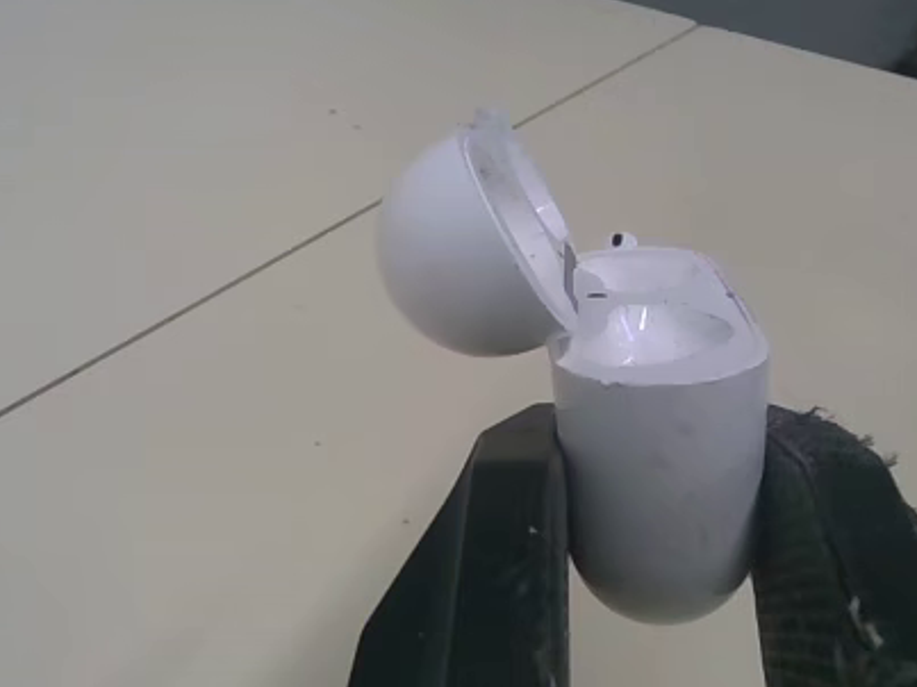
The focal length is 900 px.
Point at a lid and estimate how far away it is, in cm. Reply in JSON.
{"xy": [451, 244], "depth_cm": 8.0}
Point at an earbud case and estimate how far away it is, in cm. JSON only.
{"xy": [658, 474], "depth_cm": 7.6}
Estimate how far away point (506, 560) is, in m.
0.066
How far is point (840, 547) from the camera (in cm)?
6.7
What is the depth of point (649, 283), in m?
0.086
